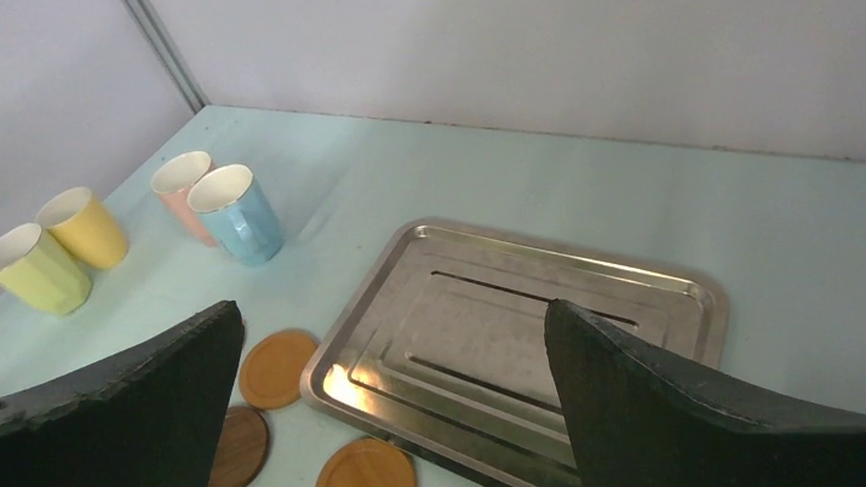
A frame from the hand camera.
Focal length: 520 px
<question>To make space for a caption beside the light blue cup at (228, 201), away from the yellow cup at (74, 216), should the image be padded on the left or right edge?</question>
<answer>right</answer>
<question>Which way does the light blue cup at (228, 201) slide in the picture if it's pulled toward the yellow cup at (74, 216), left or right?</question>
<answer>left</answer>
